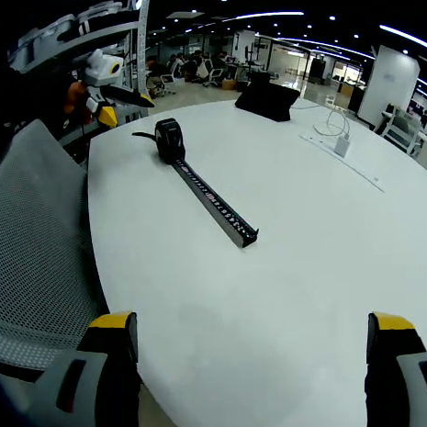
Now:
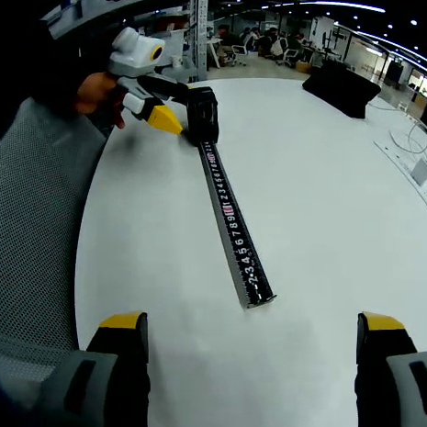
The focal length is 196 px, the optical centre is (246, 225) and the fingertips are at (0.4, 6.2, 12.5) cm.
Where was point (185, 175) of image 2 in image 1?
[167, 187]
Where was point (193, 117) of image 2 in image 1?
[165, 143]
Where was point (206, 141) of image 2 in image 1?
[177, 159]
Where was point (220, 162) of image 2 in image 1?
[194, 172]
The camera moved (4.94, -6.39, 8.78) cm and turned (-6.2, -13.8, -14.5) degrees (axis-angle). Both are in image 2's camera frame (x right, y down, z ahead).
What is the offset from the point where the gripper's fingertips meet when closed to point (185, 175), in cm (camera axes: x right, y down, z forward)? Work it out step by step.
Same point in image 1: (167, 187)
Lens distortion: small
With the camera's turn undone = (167, 187) rotated by (6.2, 13.8, 14.5) degrees = (230, 155)
Disparity in x = 230 - 185 = 45 px
Pixels from centre = 230 - 246 = -16 px
Depth = (focal length * move right - pixels from centre * move ahead) / disparity = (196 * 4.94 - (-16) * 8.78) / 45 = (968.24 - (-140.48)) / 45 = 1108.72 / 45 = 24.6 cm
Right of the camera ≈ -8.2 cm
Down from the camera ≈ -6.6 cm
From the fingertips = (right, down, depth) - fingertips = (-8.2, -6.6, 24.6) - (0.4, 6.2, 12.5) = (-8.6, -12.8, 12.1) cm
Is that point where the fingertips would close? no
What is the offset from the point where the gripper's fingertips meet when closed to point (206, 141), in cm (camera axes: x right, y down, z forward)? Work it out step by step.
Same point in image 1: (177, 159)
Lens distortion: too large to triangulate
Depth ≈ 27.5 cm
Right of the camera ≈ -6.1 cm
Down from the camera ≈ -12.7 cm
From the fingertips = (right, down, depth) - fingertips = (-6.1, -12.7, 27.5) - (0.4, 6.2, 12.5) = (-6.5, -18.9, 15.0) cm
Is that point where the fingertips would close? no
